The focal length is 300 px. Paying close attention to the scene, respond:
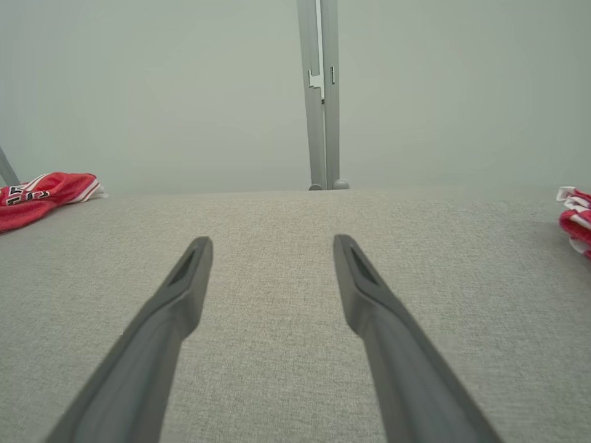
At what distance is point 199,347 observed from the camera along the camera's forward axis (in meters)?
0.23

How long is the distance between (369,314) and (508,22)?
73.2cm

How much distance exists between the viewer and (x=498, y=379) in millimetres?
201

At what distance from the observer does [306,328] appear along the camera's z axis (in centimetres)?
24.1

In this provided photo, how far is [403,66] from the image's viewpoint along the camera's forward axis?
639mm

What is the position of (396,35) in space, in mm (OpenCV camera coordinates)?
(198, -365, 612)

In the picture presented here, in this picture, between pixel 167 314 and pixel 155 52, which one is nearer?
pixel 167 314

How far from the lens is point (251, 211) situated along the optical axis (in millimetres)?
418

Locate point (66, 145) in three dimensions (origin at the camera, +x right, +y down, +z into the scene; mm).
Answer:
(-667, -223, 811)

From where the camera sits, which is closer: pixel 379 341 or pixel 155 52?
pixel 379 341

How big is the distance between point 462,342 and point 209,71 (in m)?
0.70

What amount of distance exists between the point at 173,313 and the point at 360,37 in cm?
69.1

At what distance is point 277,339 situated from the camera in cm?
23.5

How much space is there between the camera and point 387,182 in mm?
773

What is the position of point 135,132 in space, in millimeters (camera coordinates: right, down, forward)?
(-426, -239, 769)

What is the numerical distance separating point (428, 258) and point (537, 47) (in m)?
0.56

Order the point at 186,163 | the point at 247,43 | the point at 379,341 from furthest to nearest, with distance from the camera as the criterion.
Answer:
the point at 186,163 > the point at 247,43 > the point at 379,341

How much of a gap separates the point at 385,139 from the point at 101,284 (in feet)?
2.10

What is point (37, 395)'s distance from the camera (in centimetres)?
20.7

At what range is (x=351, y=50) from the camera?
2.085 ft

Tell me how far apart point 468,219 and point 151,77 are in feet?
2.36

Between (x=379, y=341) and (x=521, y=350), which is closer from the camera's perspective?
(x=379, y=341)

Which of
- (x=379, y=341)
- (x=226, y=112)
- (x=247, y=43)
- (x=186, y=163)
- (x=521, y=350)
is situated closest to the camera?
(x=379, y=341)
